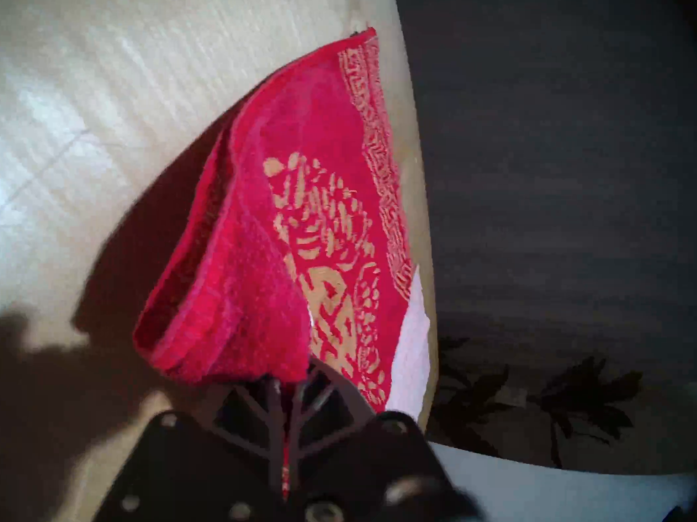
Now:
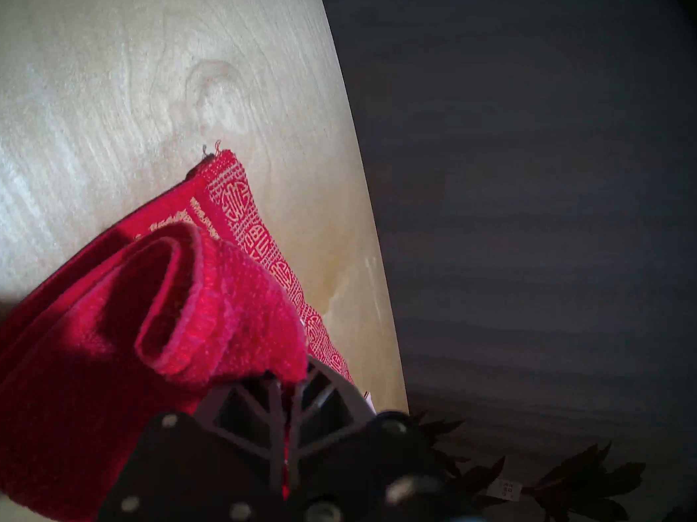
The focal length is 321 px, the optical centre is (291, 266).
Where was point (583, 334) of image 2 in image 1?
[580, 249]
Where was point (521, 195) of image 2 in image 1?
[527, 122]
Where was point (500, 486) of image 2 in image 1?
[507, 393]
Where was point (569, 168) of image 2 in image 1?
[568, 99]
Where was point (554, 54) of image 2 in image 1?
[554, 2]
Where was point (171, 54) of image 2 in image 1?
out of view
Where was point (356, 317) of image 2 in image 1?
[418, 193]
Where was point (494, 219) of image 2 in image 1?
[503, 144]
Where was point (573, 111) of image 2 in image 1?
[570, 50]
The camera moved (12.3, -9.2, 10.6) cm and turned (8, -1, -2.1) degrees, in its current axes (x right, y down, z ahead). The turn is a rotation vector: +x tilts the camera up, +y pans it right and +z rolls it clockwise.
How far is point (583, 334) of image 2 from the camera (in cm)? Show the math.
Match in image 1: (580, 249)
Lens distortion: too large to triangulate
Estimated depth ~ 83.9 cm
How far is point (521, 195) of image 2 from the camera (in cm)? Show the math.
Match in image 1: (527, 122)
Lens distortion: too large to triangulate
Estimated depth ~ 75.7 cm
